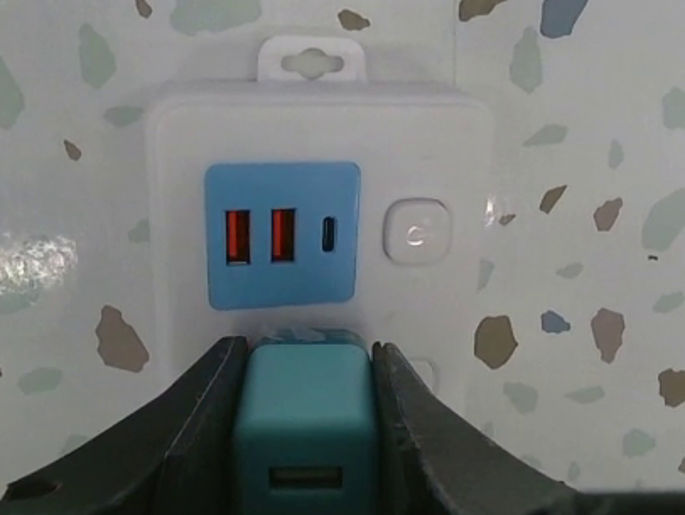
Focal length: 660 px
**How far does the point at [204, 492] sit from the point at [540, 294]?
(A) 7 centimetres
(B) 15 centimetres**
B

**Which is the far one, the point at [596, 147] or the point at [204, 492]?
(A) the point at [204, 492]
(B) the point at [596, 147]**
B

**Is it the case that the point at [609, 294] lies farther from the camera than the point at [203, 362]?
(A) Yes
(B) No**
A

